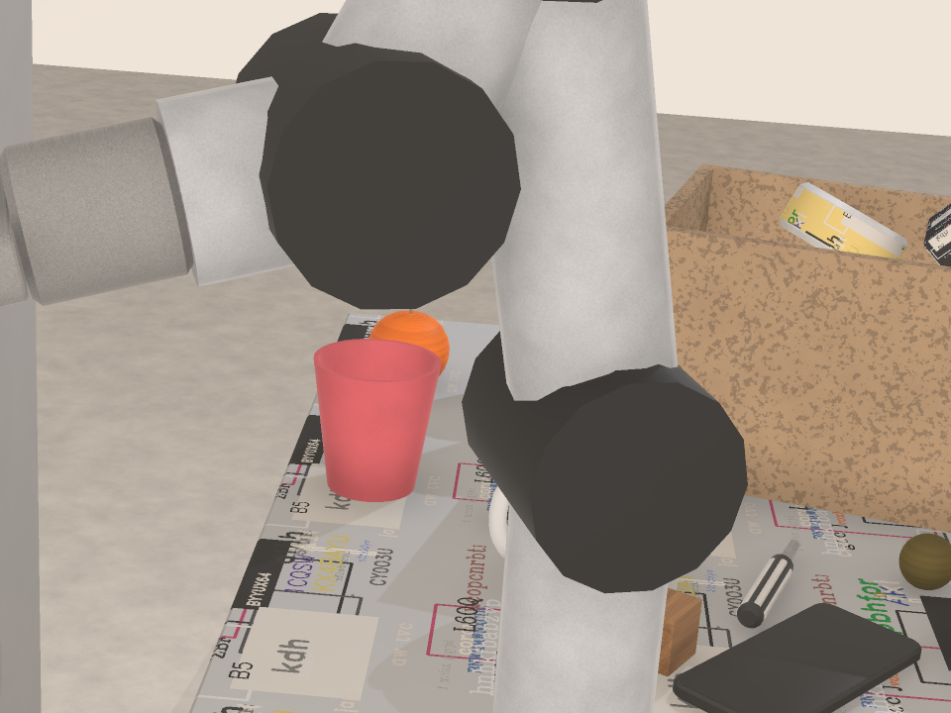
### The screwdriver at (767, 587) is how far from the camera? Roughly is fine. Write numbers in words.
forty inches

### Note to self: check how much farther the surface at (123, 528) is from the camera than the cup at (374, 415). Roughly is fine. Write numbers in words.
fifty-nine inches

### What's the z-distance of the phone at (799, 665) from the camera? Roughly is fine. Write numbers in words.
thirty-seven inches

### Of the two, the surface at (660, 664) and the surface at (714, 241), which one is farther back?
the surface at (714, 241)

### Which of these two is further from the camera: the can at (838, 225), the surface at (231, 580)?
the surface at (231, 580)

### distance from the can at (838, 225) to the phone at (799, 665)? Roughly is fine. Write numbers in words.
fourteen inches

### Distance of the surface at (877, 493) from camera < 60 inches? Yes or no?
yes

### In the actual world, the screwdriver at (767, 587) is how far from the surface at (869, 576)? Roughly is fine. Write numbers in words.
four inches

